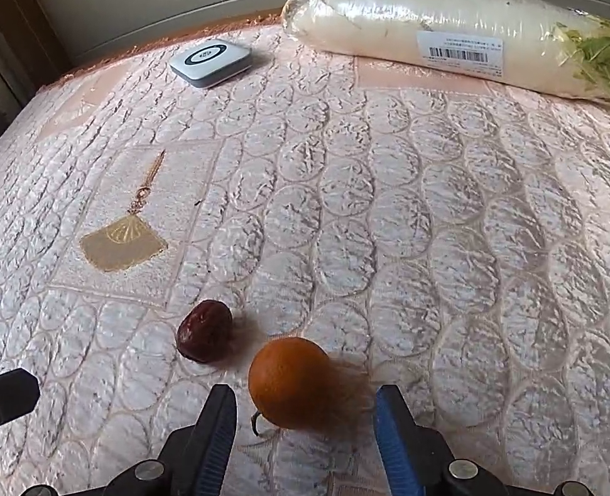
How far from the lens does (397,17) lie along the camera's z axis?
23.6 cm

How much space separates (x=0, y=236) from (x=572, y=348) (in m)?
0.415

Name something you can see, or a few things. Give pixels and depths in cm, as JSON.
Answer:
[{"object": "dark red date", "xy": [205, 330], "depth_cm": 15.3}, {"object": "pink quilted cover", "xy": [484, 242], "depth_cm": 16.9}]

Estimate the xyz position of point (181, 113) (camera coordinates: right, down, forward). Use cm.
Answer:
(-10.3, -11.7, 30.4)

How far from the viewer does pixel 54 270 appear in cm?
22.4

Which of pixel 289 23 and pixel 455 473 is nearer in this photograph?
pixel 455 473

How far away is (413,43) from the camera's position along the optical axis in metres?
0.244

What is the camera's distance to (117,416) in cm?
15.1

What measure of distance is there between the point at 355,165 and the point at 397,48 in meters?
0.116

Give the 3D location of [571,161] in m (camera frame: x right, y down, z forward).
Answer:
(0.158, -0.057, 0.188)

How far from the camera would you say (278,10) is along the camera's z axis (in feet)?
1.433

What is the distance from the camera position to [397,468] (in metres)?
0.082

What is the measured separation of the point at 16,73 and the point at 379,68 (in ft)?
2.402

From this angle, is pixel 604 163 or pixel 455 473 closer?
pixel 455 473

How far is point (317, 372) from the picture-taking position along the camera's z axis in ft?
0.399

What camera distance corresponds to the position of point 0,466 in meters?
0.140

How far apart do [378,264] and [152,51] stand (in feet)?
1.486

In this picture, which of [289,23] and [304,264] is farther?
[289,23]
